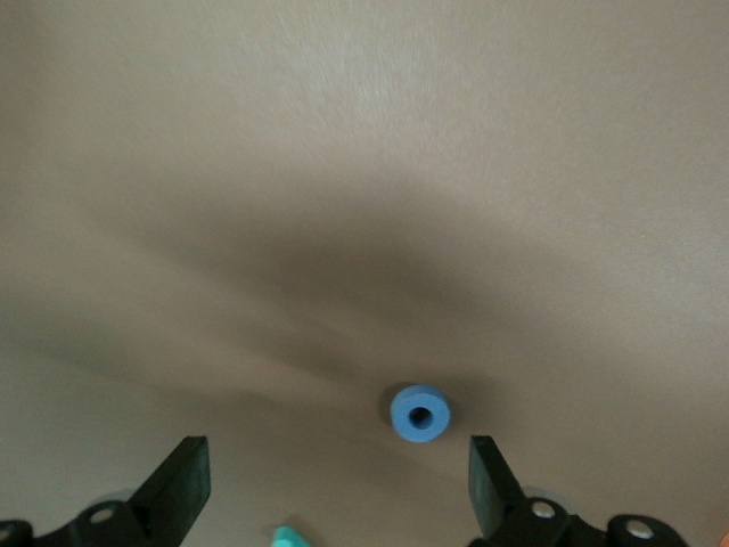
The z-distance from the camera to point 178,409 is 19.9 cm.
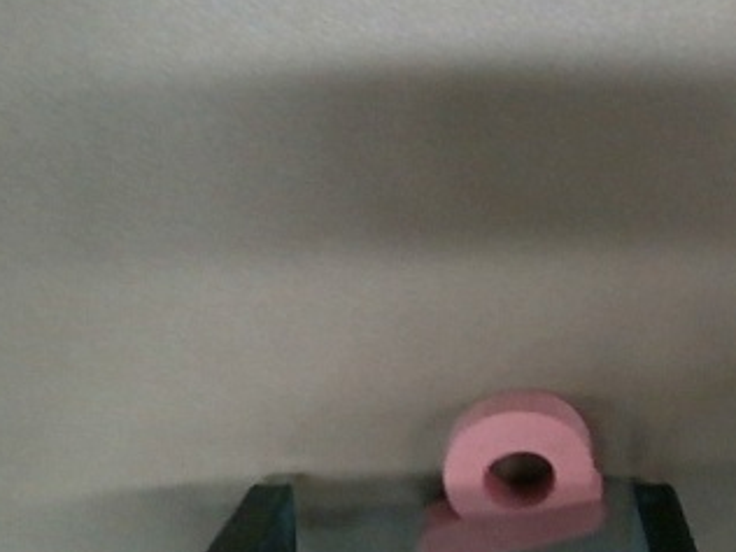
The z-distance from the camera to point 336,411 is 15.7 cm.
